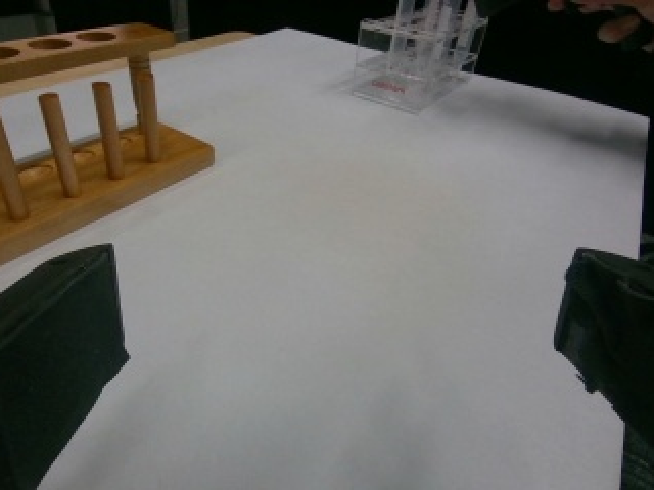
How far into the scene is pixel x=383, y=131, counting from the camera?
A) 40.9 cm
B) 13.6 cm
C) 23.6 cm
A
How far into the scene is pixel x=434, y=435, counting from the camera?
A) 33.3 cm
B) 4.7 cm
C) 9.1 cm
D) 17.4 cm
D
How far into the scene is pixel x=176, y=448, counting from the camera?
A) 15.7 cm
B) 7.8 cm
A
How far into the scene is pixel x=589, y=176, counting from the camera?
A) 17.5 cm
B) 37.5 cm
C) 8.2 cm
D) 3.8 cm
B
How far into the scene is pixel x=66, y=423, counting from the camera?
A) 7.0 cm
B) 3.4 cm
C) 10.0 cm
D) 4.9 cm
A
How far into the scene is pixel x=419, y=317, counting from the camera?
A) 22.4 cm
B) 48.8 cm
A
